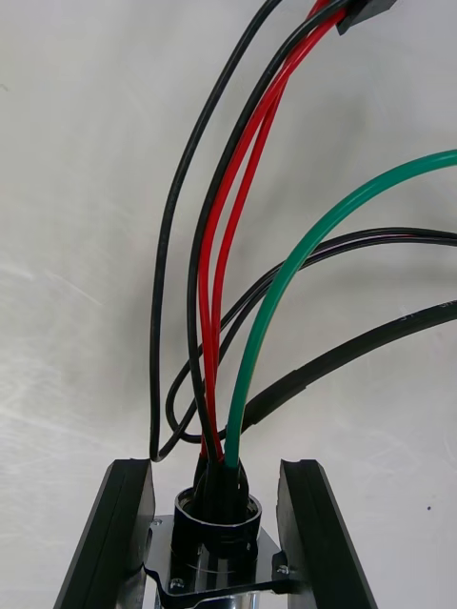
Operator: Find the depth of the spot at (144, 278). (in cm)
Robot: 11.7
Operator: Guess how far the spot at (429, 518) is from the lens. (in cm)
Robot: 16.1
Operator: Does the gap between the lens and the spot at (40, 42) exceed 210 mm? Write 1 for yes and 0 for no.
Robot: 0
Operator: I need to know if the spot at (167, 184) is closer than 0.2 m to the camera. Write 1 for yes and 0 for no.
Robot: 1
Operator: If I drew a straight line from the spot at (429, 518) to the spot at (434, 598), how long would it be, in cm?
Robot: 4.6
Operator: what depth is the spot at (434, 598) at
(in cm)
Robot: 17.2
